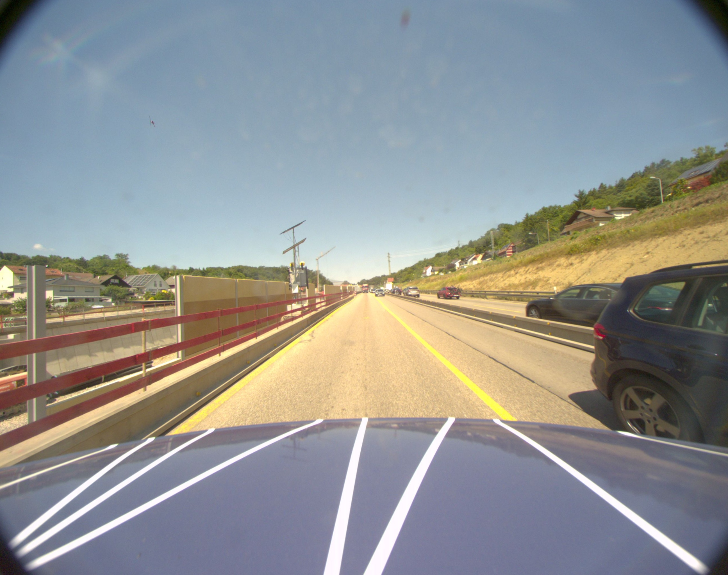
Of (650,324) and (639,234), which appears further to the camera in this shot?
(639,234)

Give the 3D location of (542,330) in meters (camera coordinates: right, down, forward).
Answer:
(2.44, 0.55, 3.53)

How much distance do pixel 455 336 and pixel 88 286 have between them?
319 ft

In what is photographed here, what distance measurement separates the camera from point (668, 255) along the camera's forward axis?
17.3 meters

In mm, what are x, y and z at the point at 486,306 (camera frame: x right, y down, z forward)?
(9074, 1181, 19226)

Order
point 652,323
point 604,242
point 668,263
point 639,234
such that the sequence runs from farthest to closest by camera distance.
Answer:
point 604,242 > point 639,234 > point 668,263 > point 652,323

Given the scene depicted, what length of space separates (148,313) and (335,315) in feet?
109

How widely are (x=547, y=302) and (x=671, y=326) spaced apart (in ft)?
4.99

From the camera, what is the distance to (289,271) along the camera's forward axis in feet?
60.0

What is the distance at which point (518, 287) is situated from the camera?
95.2ft

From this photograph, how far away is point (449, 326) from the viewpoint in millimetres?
10179

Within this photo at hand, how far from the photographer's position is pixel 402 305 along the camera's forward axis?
73.8 ft

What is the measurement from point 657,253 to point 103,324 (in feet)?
170

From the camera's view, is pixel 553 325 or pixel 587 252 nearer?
pixel 553 325

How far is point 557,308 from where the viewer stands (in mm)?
3474

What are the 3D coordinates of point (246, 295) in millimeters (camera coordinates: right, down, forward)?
(-8363, 339, 17975)

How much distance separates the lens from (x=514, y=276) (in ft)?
110

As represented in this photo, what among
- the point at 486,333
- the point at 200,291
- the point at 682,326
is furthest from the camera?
the point at 200,291

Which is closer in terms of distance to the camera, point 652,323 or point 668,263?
point 652,323

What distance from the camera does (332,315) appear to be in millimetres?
16115

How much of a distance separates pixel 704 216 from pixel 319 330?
27.9 m

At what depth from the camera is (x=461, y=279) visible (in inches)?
2048

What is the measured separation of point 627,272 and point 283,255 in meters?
24.7
